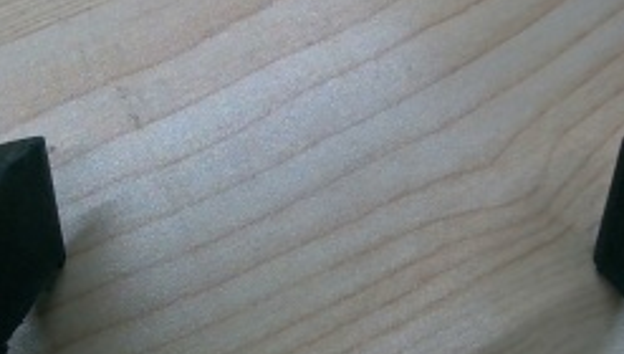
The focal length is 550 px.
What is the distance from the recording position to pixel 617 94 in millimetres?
113

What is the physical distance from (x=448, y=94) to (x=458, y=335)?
0.152 ft

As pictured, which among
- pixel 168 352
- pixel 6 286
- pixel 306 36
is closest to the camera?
pixel 6 286

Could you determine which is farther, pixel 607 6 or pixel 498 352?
pixel 607 6

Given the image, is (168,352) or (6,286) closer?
(6,286)

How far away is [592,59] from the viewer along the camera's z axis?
0.378ft

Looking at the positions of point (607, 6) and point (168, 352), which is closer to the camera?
point (168, 352)

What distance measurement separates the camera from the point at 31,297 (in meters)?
0.07

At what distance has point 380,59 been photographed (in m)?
0.11

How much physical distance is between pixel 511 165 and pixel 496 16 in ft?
0.11

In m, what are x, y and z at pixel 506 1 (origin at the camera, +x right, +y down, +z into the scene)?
(0.042, -0.038, 0.119)

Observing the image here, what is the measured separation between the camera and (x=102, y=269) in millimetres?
94

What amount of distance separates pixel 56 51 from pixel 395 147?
7.1cm

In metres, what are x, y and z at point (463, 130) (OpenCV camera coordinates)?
(0.029, -0.009, 0.108)

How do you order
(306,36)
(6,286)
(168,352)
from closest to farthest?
(6,286) < (168,352) < (306,36)

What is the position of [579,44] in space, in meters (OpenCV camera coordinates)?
(0.056, -0.028, 0.117)

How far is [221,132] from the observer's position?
105 millimetres

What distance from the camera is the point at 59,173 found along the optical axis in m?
0.10

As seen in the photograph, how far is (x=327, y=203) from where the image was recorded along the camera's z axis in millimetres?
101

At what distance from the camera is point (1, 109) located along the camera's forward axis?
0.10m

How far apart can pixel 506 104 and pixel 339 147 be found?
1.38 inches

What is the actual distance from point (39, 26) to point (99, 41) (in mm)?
14
